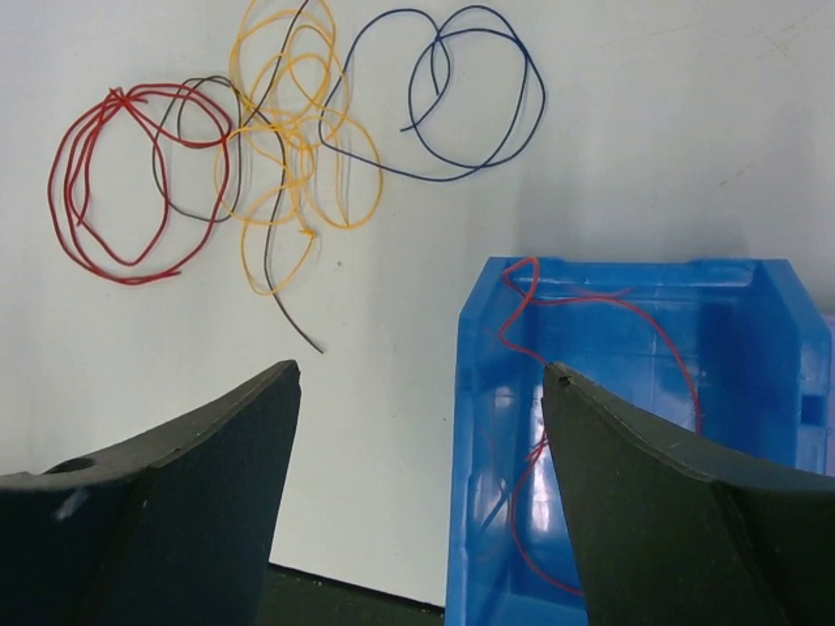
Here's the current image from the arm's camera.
left or right of the jaws: the blue plastic bin near 744,322
Options: right | left
right
How far forward along the gripper's axis does the blue plastic bin near 744,322 sit relative to the gripper's fingertips?
Options: 89 mm | 61 mm
89 mm
